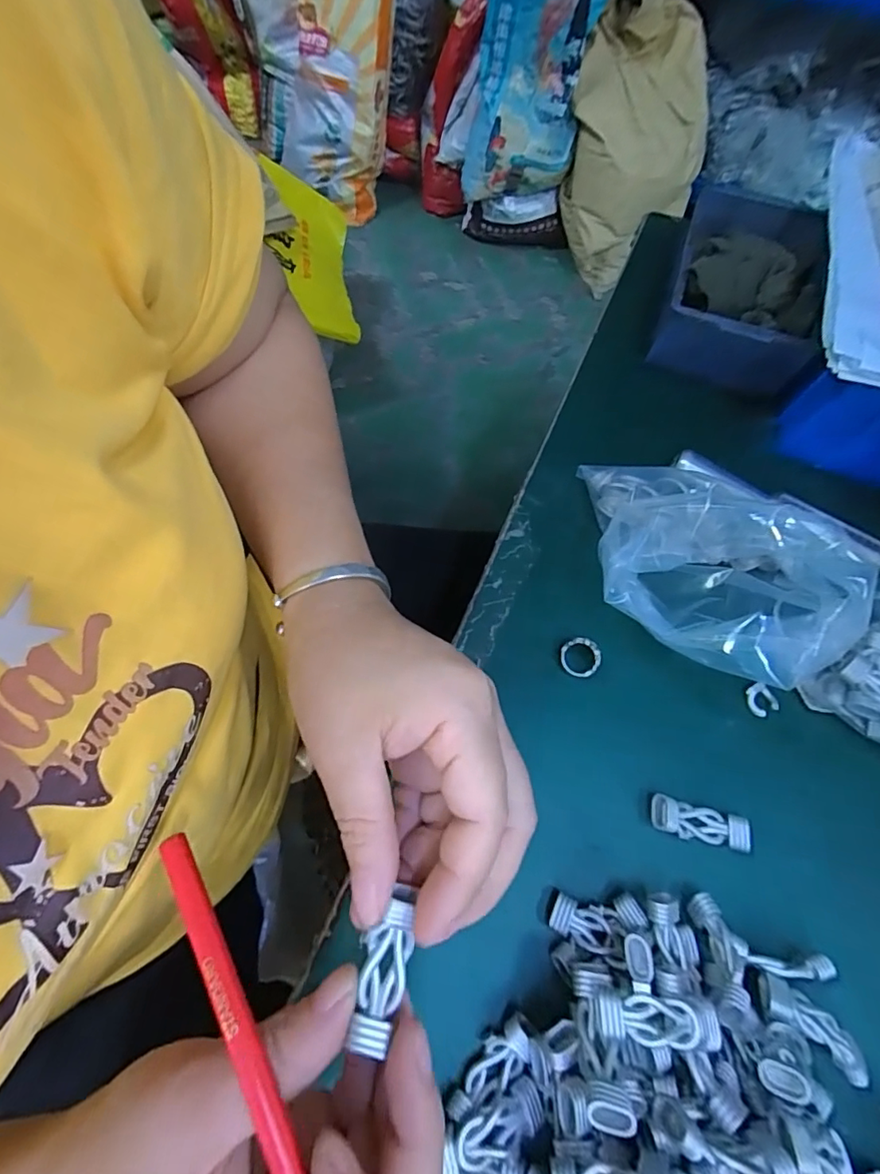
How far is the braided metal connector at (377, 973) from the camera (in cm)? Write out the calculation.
Edge pixels: (400, 884), (364, 1059)
Real size ~ 5.7 cm
Size in pixels = sqrt((400 - 364)**2 + (1059 - 884)**2) = 179 px
Focal length ~ 520 px
Distance from the camera = focal length * real size / size in pixels = 520 * 5.7 / 179 = 16.6 cm
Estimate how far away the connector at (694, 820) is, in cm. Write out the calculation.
Edge pixels: (648, 809), (752, 840)
Real size ~ 5.2 cm
Size in pixels = sqrt((752 - 648)**2 + (840 - 809)**2) = 109 px
Distance from the camera = focal length * real size / size in pixels = 520 * 5.2 / 109 = 24.8 cm
